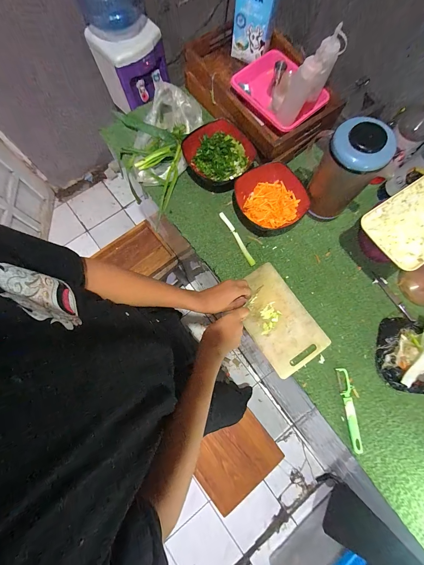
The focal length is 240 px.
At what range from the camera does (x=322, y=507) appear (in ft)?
4.277

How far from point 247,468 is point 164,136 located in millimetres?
1453

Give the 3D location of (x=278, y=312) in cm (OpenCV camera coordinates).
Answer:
(16.1, 7.3, 59.3)

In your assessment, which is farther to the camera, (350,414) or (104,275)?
(350,414)

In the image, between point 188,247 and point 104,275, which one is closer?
point 104,275

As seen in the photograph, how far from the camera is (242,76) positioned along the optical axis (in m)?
0.707

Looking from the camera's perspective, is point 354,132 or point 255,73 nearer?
point 354,132

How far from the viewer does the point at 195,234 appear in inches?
26.15

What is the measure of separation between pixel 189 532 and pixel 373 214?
1.898 m

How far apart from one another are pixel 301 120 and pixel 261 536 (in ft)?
6.433

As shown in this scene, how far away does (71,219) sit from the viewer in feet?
5.934

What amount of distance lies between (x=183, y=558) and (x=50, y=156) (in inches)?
102.94

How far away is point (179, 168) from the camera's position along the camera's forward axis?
0.697m

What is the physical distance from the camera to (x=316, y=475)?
4.552 feet

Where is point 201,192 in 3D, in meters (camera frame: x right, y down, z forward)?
(-0.031, -0.256, 0.695)

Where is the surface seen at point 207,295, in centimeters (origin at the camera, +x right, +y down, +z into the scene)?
(-0.9, 2.8, 52.4)

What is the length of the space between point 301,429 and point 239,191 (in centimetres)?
143.9

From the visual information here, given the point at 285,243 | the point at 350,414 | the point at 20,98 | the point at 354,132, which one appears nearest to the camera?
the point at 354,132

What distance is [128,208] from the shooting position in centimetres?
177.9

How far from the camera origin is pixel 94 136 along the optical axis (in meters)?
1.646

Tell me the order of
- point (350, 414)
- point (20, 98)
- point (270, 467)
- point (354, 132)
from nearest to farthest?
point (354, 132)
point (350, 414)
point (270, 467)
point (20, 98)

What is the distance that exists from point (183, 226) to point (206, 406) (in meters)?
0.446

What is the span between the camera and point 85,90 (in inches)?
54.44
